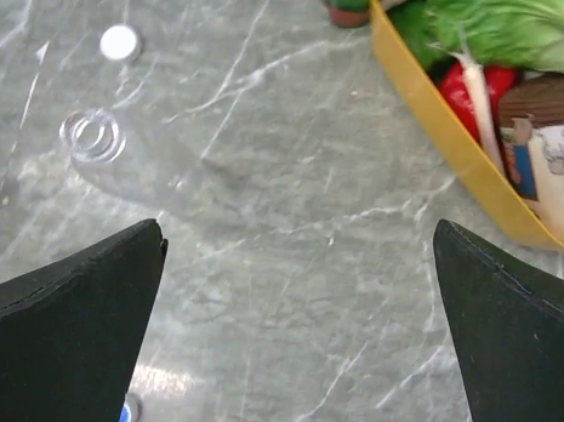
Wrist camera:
(1) Would the centre of the photo get closer to the white cap at pixel 119,43 if the white cap at pixel 119,43 were nudged slightly rightward?
Solution: yes
(2) If this picture were projected onto a translucent screen, which side would the white cap at pixel 119,43 be on for someone watching from behind it: right or left?
Solution: right
